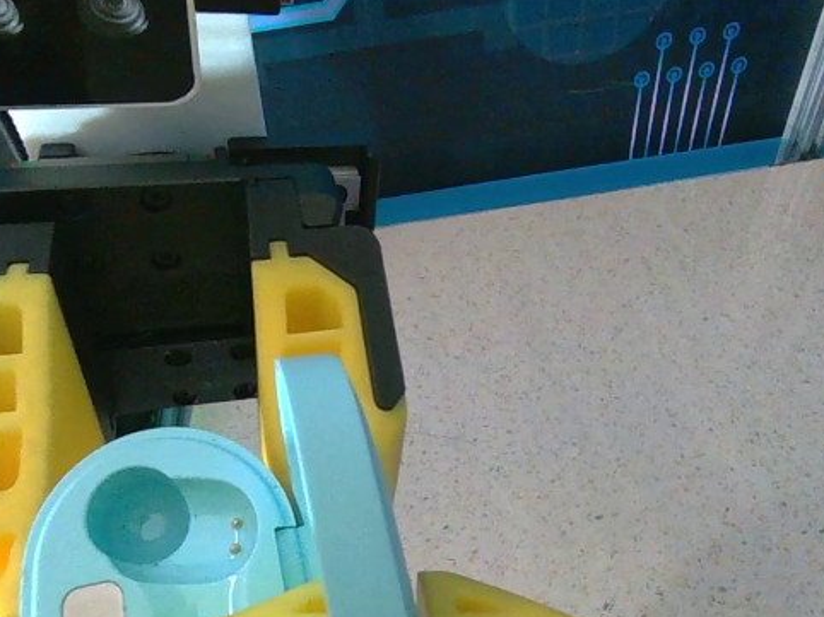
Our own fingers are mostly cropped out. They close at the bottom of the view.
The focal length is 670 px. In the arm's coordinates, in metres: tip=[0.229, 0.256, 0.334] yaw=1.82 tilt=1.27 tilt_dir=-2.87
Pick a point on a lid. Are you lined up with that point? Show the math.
Lid: pixel (347, 539)
Where the gripper would land if lowered straight down: (395, 605)
Offset right in the picture: about -0.003 m
Offset up in the picture: about -0.007 m, after correcting for the viewing angle (in raw pixels, the point is above the landing spot)
Picture right, in the arm's axes = (cos(yaw), sin(yaw)) = (cos(1.82), sin(1.82)) = (-0.247, 0.969)
Picture up, in the arm's axes = (-sin(yaw), cos(yaw)) = (-0.969, -0.247)
Move = offset right * picture right + offset up * picture up = -0.003 * (-0.247, 0.969) + (-0.007) * (-0.969, -0.247) = (0.008, -0.001) m
Target = tip + move = (0.229, 0.256) + (0.008, -0.001) = (0.237, 0.255) m
Distance to move = sqrt(0.008^2 + (-0.001)^2) = 0.008 m
Lined up (within 0.02 m)? 0.008 < 0.02, so yes
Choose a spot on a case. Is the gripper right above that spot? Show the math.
Case: pixel (144, 556)
Where the gripper would land if lowered straight down: (395, 605)
Offset right in the picture: about -0.039 m
Offset up in the picture: about 0.010 m
Picture right, in the arm's axes = (cos(yaw), sin(yaw)) = (cos(1.82), sin(1.82)) = (-0.247, 0.969)
Picture up, in the arm's axes = (-sin(yaw), cos(yaw)) = (-0.969, -0.247)
Move = offset right * picture right + offset up * picture up = -0.039 * (-0.247, 0.969) + 0.010 * (-0.969, -0.247) = (0.000, -0.040) m
Target = tip + move = (0.229, 0.256) + (0.000, -0.040) = (0.229, 0.216) m
Distance to move = sqrt(0.000^2 + (-0.040)^2) = 0.040 m
Lined up (within 0.02 m)? 0.040 >= 0.02, so no
